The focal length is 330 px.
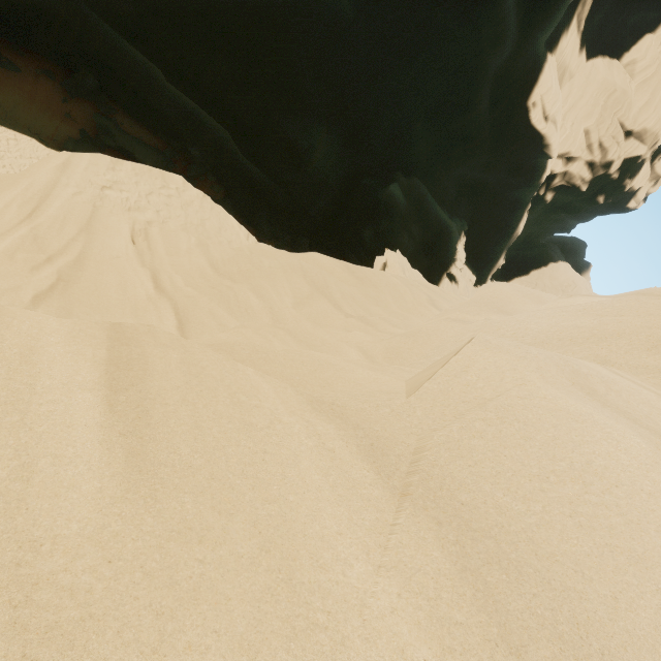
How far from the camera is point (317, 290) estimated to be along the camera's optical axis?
9.08 m

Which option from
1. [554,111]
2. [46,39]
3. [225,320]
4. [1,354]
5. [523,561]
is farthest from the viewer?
[554,111]

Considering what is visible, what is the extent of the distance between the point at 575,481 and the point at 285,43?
1080 inches

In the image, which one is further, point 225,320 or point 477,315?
point 225,320

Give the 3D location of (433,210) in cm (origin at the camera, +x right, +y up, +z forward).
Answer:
(1060, 1241, 3409)

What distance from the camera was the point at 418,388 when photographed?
2.84 meters

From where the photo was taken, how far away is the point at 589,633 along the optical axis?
4.72 ft

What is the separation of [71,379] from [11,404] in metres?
0.33

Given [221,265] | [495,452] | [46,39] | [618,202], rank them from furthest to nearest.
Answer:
1. [618,202]
2. [46,39]
3. [221,265]
4. [495,452]

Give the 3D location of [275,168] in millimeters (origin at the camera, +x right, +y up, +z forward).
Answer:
(-4078, 11929, 24391)

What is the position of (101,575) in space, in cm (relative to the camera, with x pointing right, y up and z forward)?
(-95, -102, 137)

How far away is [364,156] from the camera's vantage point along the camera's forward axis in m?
30.4

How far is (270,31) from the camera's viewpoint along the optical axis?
66.8 ft

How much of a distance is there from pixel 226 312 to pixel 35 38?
24542 mm

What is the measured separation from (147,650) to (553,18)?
4124cm

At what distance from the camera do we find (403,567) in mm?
1549

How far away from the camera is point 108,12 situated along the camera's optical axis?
17156 millimetres

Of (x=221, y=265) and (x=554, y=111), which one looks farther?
(x=554, y=111)

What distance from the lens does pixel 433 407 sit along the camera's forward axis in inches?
102

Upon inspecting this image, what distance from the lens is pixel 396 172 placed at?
30828mm

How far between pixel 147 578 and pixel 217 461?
642mm

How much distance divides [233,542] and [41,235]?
30.8 ft

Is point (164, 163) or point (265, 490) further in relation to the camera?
point (164, 163)
